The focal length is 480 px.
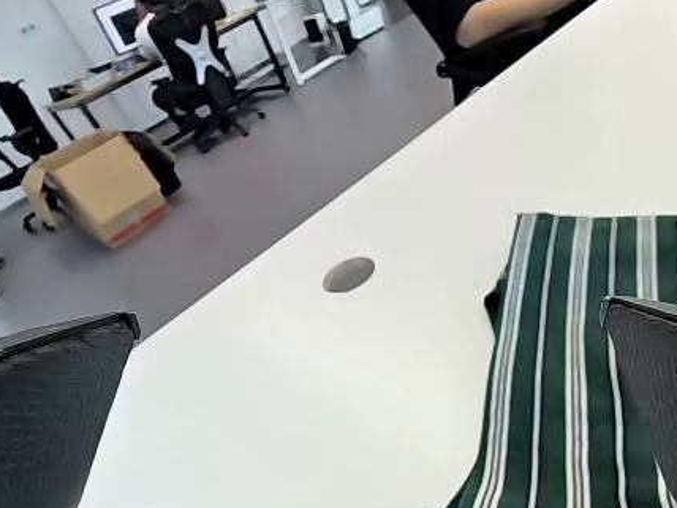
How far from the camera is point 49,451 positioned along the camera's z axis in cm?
6.8

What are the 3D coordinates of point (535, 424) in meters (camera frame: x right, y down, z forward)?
(0.104, 0.090, 0.245)

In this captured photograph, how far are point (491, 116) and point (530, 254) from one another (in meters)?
0.33

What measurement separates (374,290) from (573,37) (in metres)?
0.58

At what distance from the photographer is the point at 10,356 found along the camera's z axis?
64 mm

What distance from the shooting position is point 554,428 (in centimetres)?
24.1

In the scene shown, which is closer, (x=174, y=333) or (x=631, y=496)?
(x=631, y=496)

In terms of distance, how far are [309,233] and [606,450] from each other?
38.6 cm

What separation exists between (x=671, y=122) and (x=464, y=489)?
1.321ft

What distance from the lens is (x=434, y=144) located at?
61.9cm

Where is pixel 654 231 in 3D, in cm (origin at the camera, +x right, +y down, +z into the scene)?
(21.2, -1.4, 32.7)

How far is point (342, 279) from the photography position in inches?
18.03

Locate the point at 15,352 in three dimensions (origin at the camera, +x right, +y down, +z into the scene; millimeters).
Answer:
(-45, 14, 65)

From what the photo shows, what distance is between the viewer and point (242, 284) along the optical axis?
1.686 feet

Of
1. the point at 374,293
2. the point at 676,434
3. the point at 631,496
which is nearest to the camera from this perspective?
the point at 676,434

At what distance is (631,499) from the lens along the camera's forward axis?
20.2 centimetres

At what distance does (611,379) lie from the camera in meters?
0.25

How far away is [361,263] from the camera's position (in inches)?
18.40

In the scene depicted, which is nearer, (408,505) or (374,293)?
(408,505)

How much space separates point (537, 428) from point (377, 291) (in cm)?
19.9

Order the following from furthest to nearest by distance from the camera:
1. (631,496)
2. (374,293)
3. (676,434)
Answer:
(374,293)
(631,496)
(676,434)

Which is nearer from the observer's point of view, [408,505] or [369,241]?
[408,505]

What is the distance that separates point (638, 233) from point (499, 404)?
166 mm
